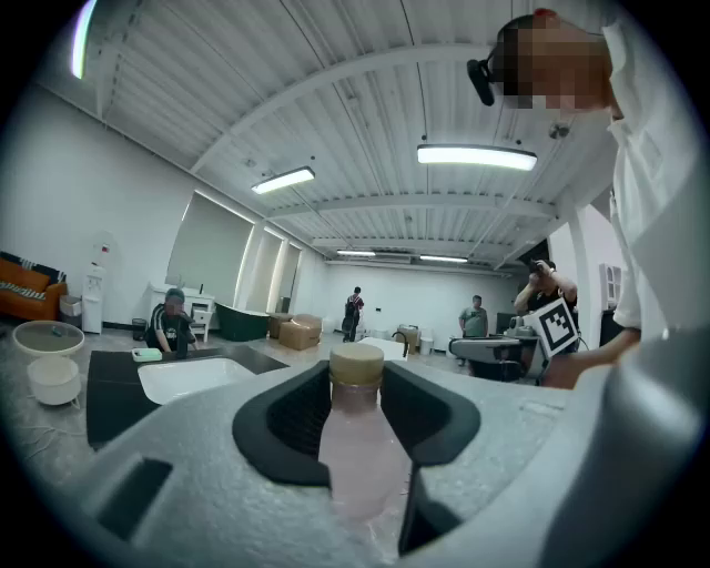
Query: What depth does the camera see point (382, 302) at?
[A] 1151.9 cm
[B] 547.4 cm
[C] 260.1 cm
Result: [B]
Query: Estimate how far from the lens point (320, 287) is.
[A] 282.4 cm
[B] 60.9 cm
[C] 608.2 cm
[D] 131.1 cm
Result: [C]
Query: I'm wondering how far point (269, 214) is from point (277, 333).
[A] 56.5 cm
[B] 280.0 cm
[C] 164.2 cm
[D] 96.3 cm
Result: [B]
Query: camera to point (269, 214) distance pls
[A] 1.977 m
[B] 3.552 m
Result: [B]
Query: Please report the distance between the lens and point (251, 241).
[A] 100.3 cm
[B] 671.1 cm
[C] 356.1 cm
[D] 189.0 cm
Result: [C]
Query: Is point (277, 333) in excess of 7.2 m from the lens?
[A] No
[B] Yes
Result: [A]
